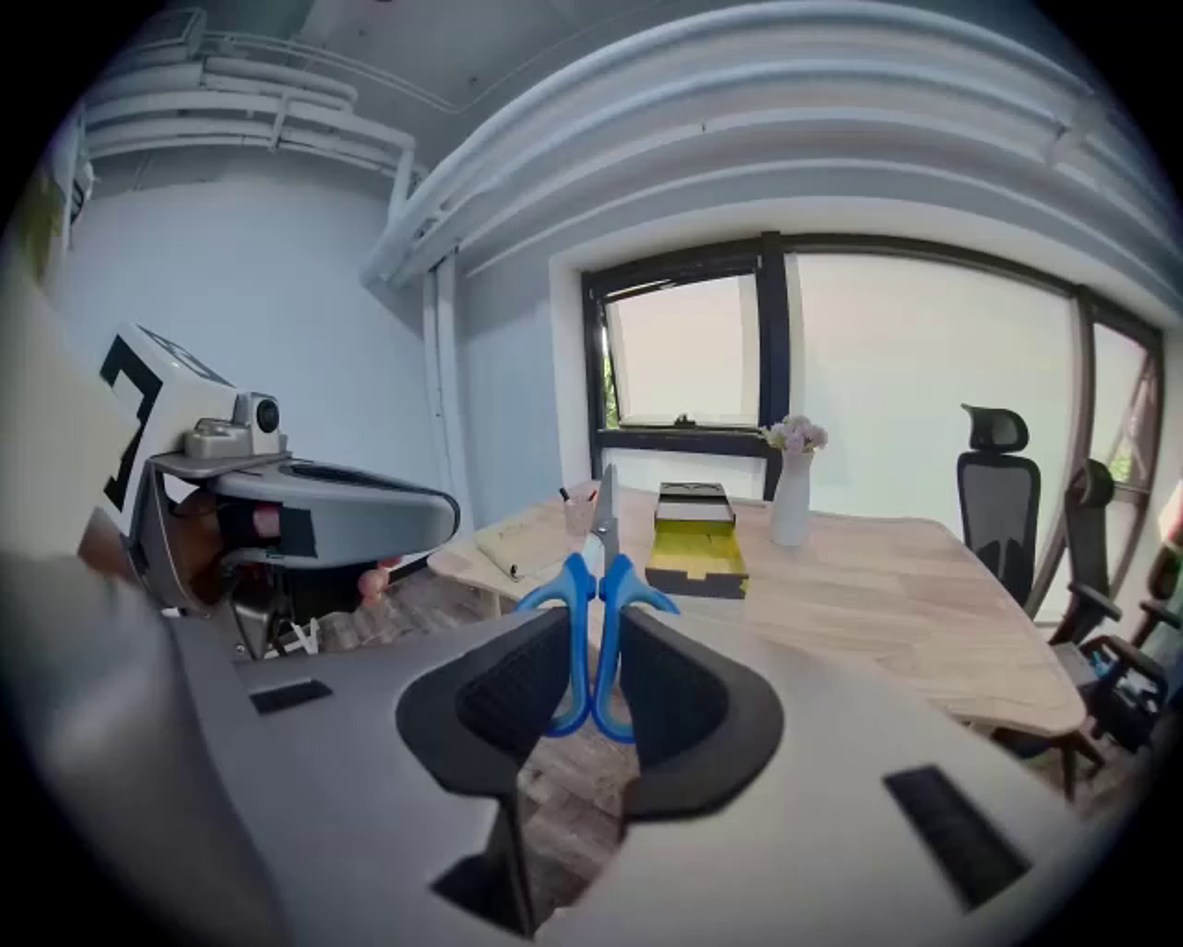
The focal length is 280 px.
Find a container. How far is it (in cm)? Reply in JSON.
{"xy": [695, 539], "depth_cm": 68.5}
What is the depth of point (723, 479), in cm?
128.7
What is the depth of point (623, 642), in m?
0.099
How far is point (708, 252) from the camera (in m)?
1.016
